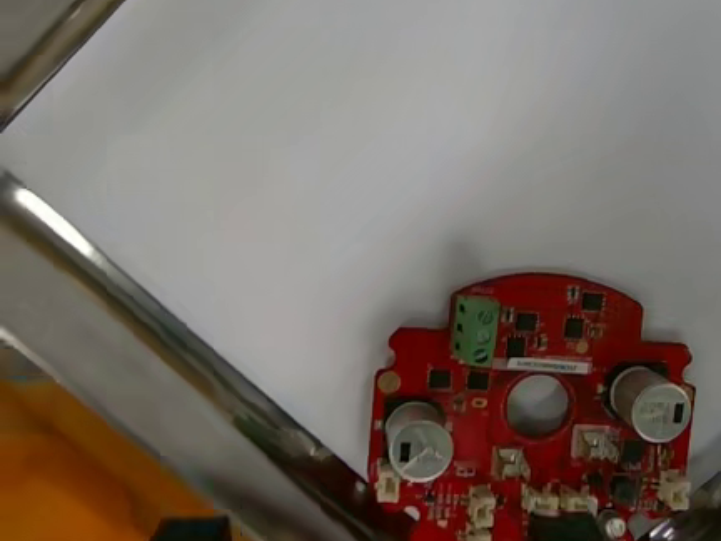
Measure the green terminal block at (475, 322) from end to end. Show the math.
Real size: about 1.8 cm
Edge pixels: (469, 364), (479, 297)
Size in the image = sqrt((479 - 469)^2 + (364 - 297)^2) = 68 px
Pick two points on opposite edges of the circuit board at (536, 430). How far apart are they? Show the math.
Real size: about 9.0 cm
Edge pixels: (372, 422), (689, 438)
Size in the image = sqrt((689 - 372)^2 + (438 - 422)^2) = 317 px
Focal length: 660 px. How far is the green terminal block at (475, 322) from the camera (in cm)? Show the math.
Distance = focal length * real size / size in the image = 660 * 1.8 / 68 = 17.5 cm
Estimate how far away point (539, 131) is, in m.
0.171
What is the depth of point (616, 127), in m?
0.172
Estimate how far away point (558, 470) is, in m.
0.182
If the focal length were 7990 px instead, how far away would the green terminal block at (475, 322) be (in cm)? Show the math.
Distance = focal length * real size / size in the image = 7990 * 1.8 / 68 = 211.5 cm
